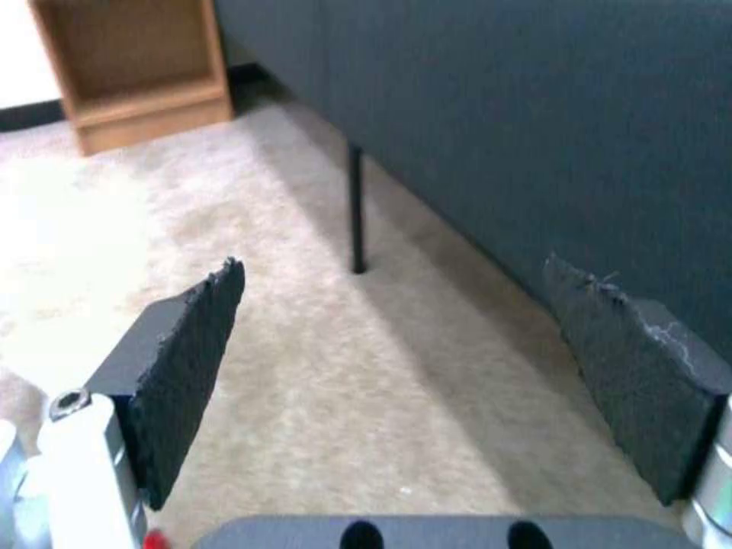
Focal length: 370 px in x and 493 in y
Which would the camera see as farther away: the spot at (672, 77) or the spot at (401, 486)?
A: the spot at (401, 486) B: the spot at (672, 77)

A: the spot at (401, 486)

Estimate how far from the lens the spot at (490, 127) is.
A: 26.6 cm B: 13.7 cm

A: 26.6 cm

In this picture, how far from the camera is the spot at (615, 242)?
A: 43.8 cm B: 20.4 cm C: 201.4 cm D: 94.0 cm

B: 20.4 cm

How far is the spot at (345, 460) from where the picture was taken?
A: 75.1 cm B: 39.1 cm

B: 39.1 cm

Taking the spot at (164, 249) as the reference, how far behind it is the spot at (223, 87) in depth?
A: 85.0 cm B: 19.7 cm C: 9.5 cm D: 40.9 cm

D: 40.9 cm

